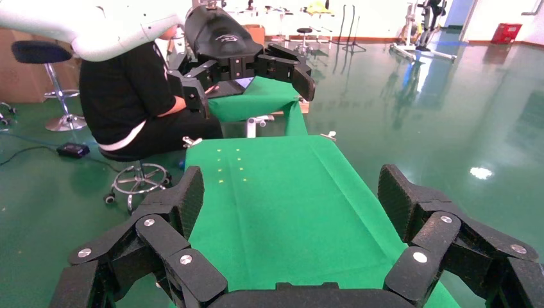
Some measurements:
(1) Give the depth of the seated person at (128, 96) relative to the camera.
Solution: roughly 1.17 meters
(2) I'm wondering how far the spot at pixel (438, 128) is from the seated person at (128, 96).
Solution: roughly 2.40 meters
(3) 0.6 meters — is the spot at pixel (162, 126) closer than that to the camera? True or false?
Solution: false
(4) how far between the spot at pixel (3, 85) and the spot at pixel (449, 155)
Solution: roughly 3.84 meters
(5) Check: the spot at pixel (449, 155) nearer than 3 meters to camera? True or false?
Solution: true
